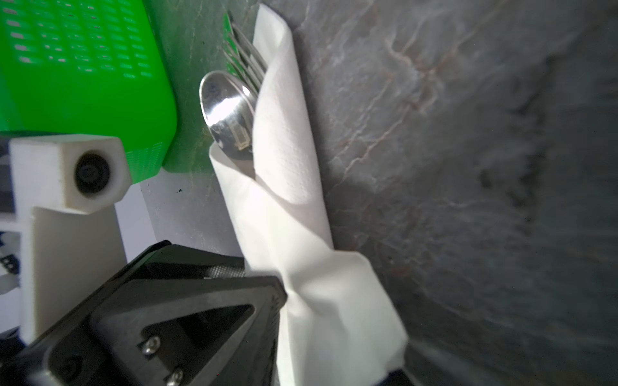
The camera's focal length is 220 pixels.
- Depth reading at the spot at (432,346)? [inches]
- 2.9 inches
- Distance between the spot at (284,371) and the spot at (383,233) please
[inches]
- 2.9 inches
- Along the viewing direction, how far away is the spot at (284,371)? [inches]
- 3.8 inches
- Check whether the spot at (168,272) lies at a greater depth than the spot at (383,233).
- yes
- So how much further back is the spot at (217,169) than the spot at (397,155), then? [inches]
- 1.5 inches
- What's the distance from my viewpoint to the spot at (414,118)? [inches]
- 2.4 inches
- How far does the spot at (217,169) sit from the spot at (414,118)? [inches]
- 3.4 inches
